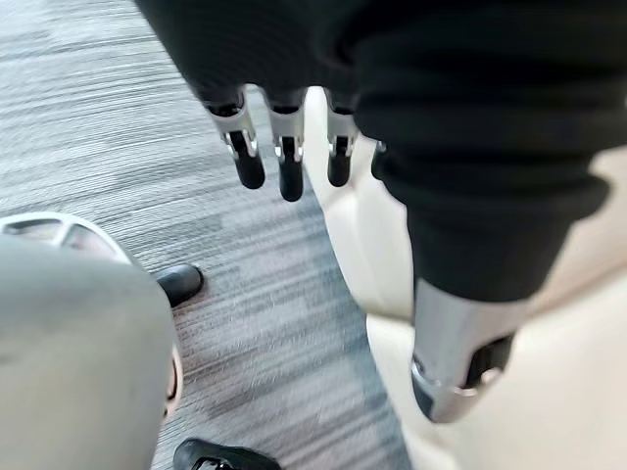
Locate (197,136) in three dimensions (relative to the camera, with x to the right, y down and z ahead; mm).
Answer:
(-263, -222, 621)

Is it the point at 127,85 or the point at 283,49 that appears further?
the point at 127,85

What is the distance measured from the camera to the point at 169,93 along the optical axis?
0.62 meters

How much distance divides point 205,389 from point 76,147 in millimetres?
515

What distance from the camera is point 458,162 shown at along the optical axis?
4.8 cm

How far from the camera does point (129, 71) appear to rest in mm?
609

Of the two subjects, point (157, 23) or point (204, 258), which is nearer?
point (157, 23)

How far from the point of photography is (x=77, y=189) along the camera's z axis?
0.55 meters

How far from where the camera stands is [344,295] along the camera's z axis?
655 mm

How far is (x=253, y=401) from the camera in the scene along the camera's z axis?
56.8 cm

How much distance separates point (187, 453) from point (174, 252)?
350mm

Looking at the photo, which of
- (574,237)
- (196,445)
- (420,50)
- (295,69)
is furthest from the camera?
(196,445)

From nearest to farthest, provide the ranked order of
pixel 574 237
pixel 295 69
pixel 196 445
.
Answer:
1. pixel 295 69
2. pixel 574 237
3. pixel 196 445

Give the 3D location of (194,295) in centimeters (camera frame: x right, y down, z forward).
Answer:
(-24.4, 10.0, 56.2)

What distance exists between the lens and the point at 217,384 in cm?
55.6

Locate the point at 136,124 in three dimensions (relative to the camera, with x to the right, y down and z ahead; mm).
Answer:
(-373, -236, 593)

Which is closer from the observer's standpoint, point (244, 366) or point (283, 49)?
point (283, 49)

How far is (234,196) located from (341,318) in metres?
0.35

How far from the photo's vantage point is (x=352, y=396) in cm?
62.2

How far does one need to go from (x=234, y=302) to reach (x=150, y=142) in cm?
36.2

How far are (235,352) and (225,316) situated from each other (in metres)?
0.07

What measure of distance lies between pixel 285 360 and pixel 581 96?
62.4cm

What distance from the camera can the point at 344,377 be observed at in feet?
2.05
